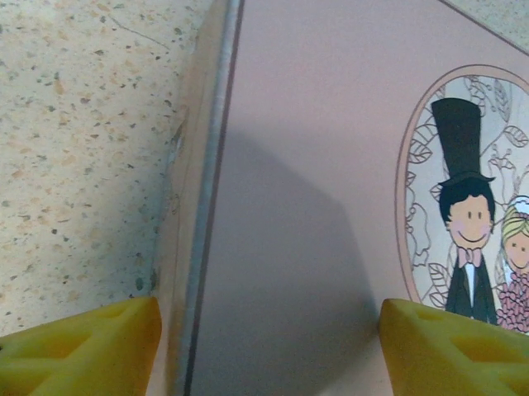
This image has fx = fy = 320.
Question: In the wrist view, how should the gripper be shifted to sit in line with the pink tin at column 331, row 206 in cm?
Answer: Right 1.7 cm, then up 2.9 cm

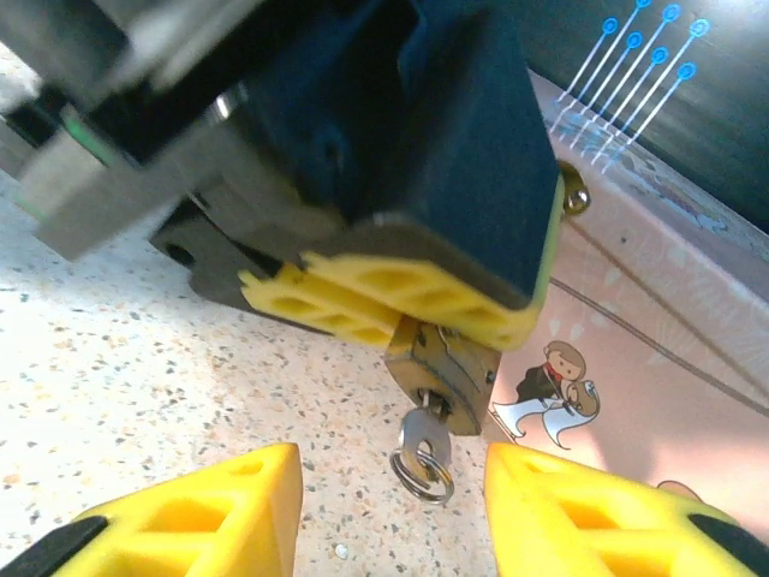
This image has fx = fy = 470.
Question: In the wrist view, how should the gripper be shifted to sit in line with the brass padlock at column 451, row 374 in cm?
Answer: Right 1.2 cm, then up 1.4 cm

